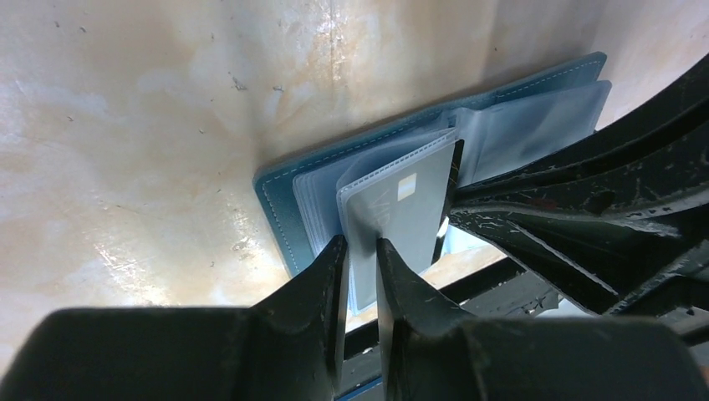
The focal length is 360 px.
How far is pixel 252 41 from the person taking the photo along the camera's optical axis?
0.10m

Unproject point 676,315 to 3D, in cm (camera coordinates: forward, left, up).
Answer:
(10.4, -9.2, -3.4)

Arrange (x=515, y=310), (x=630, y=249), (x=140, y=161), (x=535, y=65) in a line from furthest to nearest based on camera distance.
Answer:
(x=515, y=310), (x=535, y=65), (x=630, y=249), (x=140, y=161)

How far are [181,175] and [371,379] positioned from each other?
25.7 cm

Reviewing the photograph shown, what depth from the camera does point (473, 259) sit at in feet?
0.81

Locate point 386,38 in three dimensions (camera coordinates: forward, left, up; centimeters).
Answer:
(11.4, -0.8, 5.1)

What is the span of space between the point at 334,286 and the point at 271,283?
0.273 ft

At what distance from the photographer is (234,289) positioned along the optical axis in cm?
15.9

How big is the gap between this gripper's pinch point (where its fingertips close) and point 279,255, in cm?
3.7

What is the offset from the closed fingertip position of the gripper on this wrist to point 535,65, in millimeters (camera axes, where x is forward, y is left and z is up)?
(2, -74, 76)

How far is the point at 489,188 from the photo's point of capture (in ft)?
0.50

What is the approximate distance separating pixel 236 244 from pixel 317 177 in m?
0.04

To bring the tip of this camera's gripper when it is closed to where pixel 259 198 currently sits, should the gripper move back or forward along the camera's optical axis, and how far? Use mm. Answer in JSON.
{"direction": "back", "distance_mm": 18}

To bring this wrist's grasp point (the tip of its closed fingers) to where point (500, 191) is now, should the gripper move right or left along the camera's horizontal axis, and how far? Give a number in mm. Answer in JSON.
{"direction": "right", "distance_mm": 57}

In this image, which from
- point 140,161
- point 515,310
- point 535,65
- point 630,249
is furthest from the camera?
point 515,310

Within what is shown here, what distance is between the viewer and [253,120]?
0.369 ft

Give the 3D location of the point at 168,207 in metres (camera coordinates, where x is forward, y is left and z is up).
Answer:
(0.119, 0.064, -0.002)

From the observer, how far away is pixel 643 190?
0.10m

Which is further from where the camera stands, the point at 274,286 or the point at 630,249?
the point at 274,286

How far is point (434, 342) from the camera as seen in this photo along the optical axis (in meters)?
0.04

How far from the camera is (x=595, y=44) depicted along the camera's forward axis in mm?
160

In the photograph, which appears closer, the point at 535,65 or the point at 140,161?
the point at 140,161

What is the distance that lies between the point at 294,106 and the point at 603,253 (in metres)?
0.12

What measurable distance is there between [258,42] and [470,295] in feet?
0.83

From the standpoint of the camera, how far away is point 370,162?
0.433ft

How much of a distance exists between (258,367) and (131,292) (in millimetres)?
126
